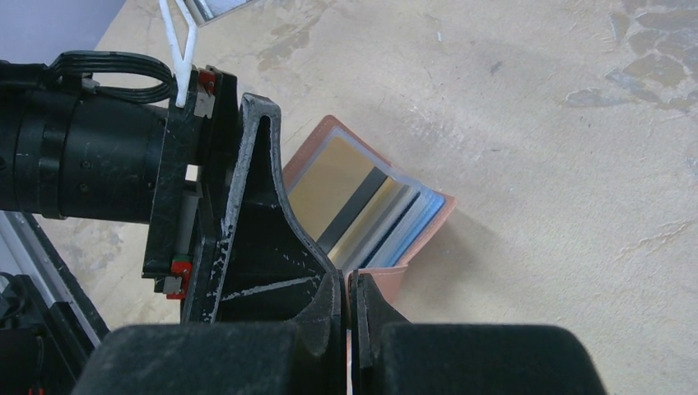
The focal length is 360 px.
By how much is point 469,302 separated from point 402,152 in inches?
4.55

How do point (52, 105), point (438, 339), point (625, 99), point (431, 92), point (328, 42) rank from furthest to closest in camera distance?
point (328, 42) > point (431, 92) > point (625, 99) > point (52, 105) > point (438, 339)

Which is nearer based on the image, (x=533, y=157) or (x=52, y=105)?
(x=52, y=105)

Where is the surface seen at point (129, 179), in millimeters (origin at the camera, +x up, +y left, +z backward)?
(9, 93, -146)

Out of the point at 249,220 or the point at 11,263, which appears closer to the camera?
the point at 249,220

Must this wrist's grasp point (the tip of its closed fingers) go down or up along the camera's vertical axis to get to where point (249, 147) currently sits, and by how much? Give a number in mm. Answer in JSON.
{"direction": "up", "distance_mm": 55}

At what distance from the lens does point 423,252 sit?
9.64 inches

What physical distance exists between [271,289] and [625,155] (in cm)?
21.8

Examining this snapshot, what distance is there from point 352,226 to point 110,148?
14.9 centimetres

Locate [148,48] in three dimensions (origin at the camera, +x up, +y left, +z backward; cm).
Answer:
(18.4, 24.8, -42.5)

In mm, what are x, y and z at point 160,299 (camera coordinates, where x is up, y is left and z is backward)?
(-89, 178, -323)

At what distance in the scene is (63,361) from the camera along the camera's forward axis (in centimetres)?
33.5

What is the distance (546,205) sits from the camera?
0.223m

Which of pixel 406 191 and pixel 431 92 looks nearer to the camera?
pixel 406 191

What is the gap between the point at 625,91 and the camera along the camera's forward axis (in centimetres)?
22.2

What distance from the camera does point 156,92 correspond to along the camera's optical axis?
15.3cm

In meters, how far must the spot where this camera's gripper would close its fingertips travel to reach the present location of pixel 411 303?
0.107

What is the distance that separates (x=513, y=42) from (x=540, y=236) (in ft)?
0.466

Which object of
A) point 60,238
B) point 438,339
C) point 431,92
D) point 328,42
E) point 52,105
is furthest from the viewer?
point 60,238

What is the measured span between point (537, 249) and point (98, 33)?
1.945 feet

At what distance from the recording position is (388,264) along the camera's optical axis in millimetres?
233

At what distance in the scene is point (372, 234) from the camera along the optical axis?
9.49 inches

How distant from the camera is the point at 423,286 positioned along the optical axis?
0.239m

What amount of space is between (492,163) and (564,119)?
0.172 ft

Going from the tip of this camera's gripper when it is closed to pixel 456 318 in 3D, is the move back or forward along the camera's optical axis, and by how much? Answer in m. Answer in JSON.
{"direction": "forward", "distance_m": 0.081}

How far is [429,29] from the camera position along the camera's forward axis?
0.937 ft

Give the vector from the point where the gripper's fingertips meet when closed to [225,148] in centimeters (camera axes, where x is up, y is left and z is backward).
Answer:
(5.9, 5.3, -0.7)
